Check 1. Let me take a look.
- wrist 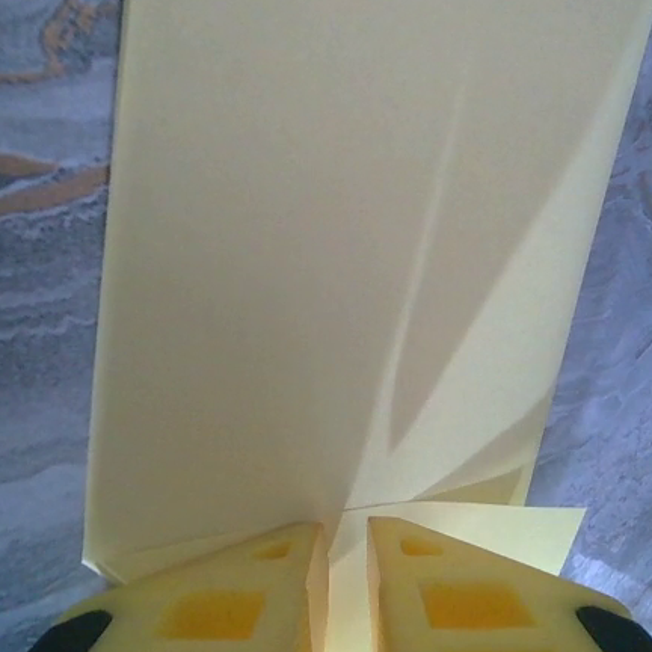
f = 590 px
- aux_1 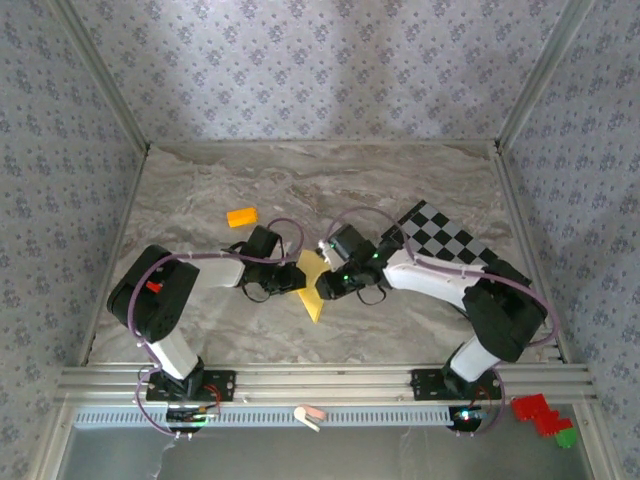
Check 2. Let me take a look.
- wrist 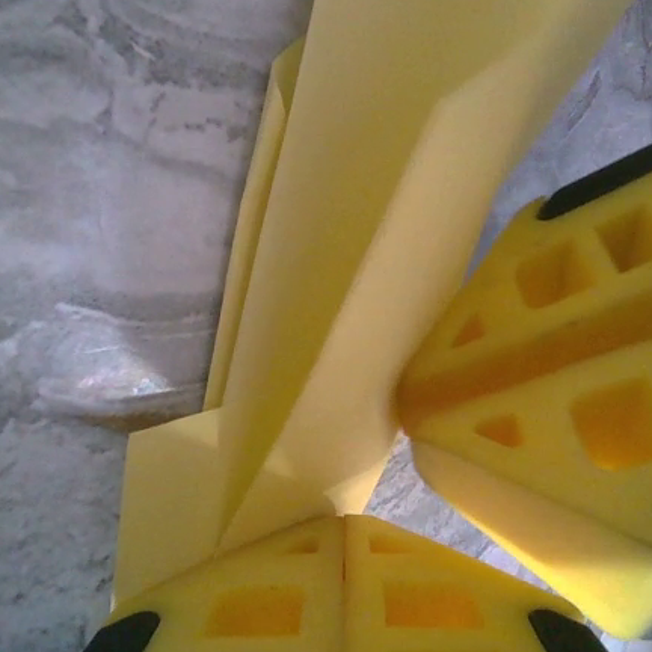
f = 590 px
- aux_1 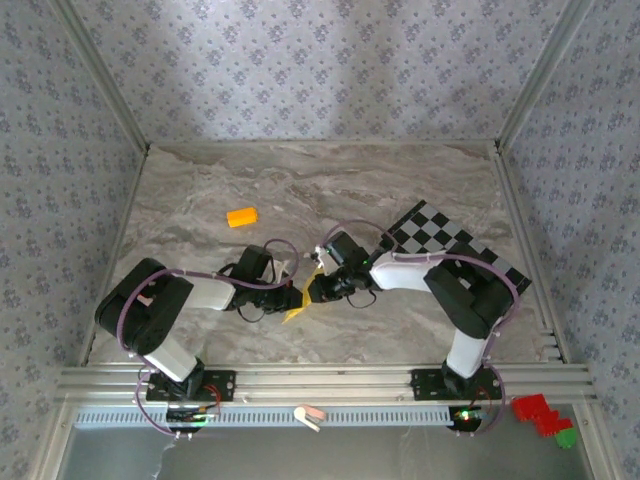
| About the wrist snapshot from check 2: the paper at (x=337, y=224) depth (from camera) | 0.066 m |
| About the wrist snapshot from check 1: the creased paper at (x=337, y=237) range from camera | 0.080 m |
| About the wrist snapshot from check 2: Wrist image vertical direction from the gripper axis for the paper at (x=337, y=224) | up |
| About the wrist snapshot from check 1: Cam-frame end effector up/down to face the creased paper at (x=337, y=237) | up |
